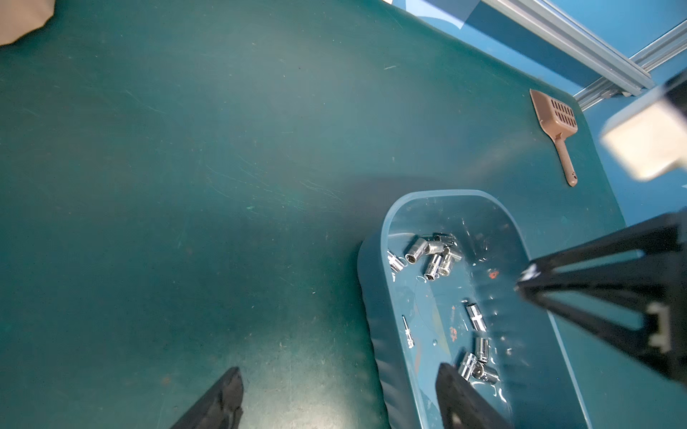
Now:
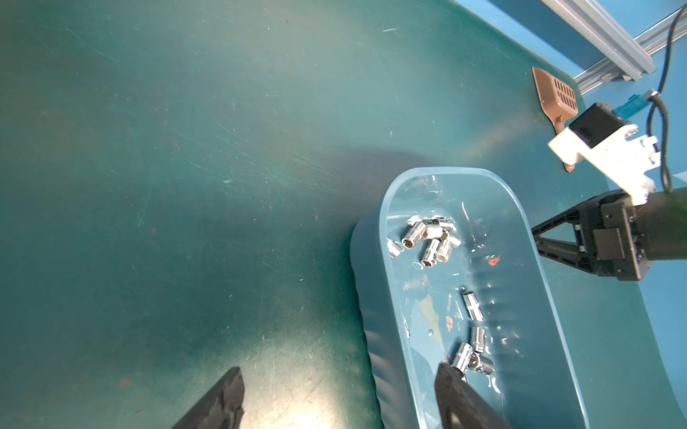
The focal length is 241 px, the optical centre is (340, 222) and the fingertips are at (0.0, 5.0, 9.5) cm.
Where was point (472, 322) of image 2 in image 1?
[476, 333]
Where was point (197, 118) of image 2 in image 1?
[225, 155]
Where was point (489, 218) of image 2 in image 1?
[489, 233]
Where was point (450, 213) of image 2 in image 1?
[451, 230]
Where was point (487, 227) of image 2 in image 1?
[488, 241]
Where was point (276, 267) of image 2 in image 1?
[292, 282]
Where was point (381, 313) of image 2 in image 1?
[385, 322]
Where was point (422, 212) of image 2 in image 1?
[425, 229]
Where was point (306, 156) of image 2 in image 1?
[317, 183]
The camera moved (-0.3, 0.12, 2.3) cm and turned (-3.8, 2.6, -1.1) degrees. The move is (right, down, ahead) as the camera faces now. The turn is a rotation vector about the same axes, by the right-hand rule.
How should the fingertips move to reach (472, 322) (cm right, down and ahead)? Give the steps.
Match in image 1: (476, 333)
Lens distortion: small
Without the rotation = (476, 333) rotated by (3.8, -2.6, 1.1) degrees = (457, 314)
Shift in x = 457 − 472 = -15 px
Pixels from centre = 457 − 340 = 117 px
Depth = (focal length × move right − pixels from centre × move ahead) ÷ shift = (241 × (-0.3) − 117 × 2.3) ÷ (-15) = (-72.3 − 269.1) ÷ (-15) = -341.4 ÷ (-15) = 22.8 cm
Right of the camera ≈ 12.6 cm
Down from the camera ≈ 8.8 cm
Offset = (right, down, depth) − fingertips = (12.6, 8.8, 22.8) − (0.0, 5.0, 9.5) = (12.6, 3.8, 13.3) cm
Between the fingers? no
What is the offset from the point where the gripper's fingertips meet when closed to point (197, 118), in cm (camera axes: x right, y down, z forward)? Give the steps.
Match in image 1: (225, 155)
Lens distortion: small
Without the rotation = (225, 155) rotated by (3.8, -2.6, 1.1) degrees = (210, 133)
Shift in y = 133 − 118 = 15 px
Pixels from centre = 133 − 222 = -89 px
Depth = (focal length × move down − pixels from centre × move ahead) ÷ shift = (241 × 0.12 − (-89) × 2.3) ÷ 15 = (28.92 − (-204.7)) ÷ 15 = 233.62 ÷ 15 = 15.6 cm
Right of the camera ≈ -9.3 cm
Down from the camera ≈ -6.3 cm
Offset = (right, down, depth) − fingertips = (-9.3, -6.3, 15.6) − (0.0, 5.0, 9.5) = (-9.3, -11.3, 6.1) cm
Between the fingers? no
